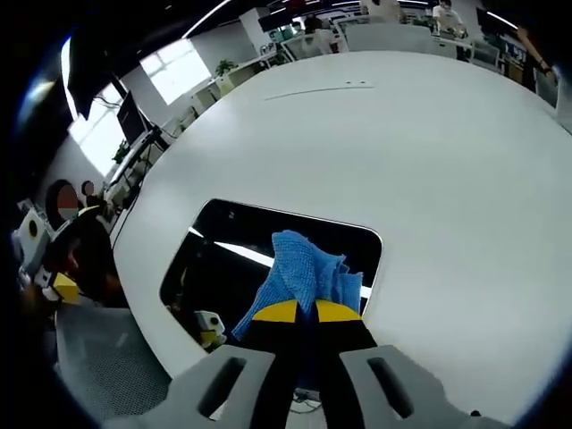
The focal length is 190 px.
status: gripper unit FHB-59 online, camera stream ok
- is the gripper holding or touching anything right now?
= Yes, its yellow tips appear to be on a crumpled blue cloth.
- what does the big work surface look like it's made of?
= Smooth white laminate, by the look of it
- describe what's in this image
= A fisheye view of a gripper with yellow tips at a blue cloth over a shiny black panel on a white table, with an office and a few people in the background.
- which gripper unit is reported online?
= FHB-59
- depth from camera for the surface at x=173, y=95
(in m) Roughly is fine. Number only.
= 3.14
